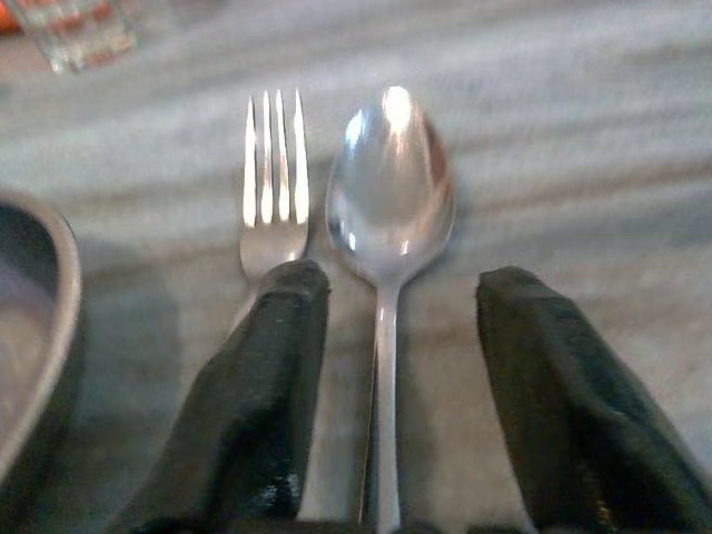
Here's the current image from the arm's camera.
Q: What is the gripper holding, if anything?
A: Nothing
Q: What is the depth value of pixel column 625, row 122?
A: Approximately 5.9 inches.
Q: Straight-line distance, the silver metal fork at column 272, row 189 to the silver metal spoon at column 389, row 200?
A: Approximately 1.7 inches.
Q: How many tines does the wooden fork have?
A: The fork is metal, with four tines
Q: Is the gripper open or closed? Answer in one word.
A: Open
